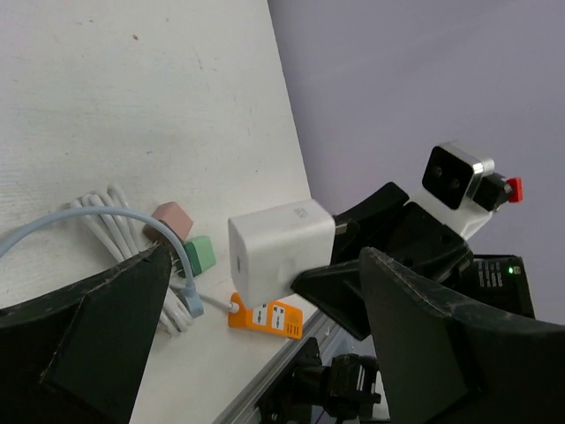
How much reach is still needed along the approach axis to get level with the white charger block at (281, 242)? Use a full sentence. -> Measured along the approach axis, the fingertips are short of the white charger block at (281, 242) by 0.025 metres.
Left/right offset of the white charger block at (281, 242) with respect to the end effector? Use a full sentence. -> Relative to the jaws, the side-to-side position of the white charger block at (281, 242) is 0.008 metres right.
